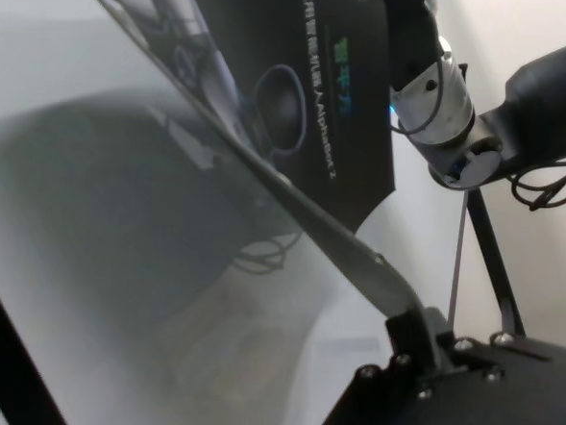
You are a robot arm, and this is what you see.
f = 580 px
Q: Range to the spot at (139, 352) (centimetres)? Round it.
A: About 23 centimetres.
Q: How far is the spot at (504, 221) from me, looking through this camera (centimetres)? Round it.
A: About 145 centimetres.
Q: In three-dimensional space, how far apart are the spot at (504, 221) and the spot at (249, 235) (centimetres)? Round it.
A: About 126 centimetres.
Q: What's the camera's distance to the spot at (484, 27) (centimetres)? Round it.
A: About 146 centimetres.
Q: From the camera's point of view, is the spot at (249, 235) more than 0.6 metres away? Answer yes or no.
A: No.
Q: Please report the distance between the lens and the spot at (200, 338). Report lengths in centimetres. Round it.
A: About 26 centimetres.
